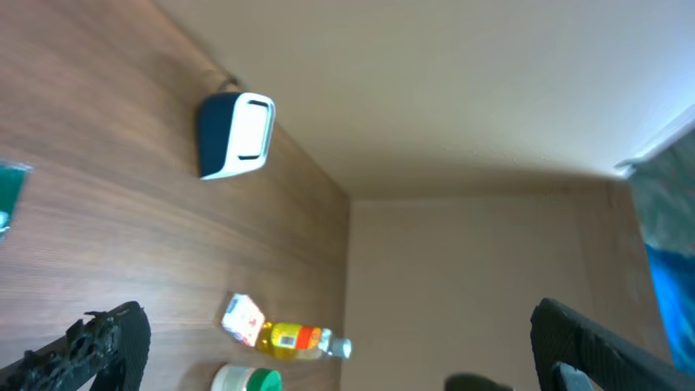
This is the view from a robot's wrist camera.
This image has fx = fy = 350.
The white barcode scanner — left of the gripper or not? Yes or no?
yes
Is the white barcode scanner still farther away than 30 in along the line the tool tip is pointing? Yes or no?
no
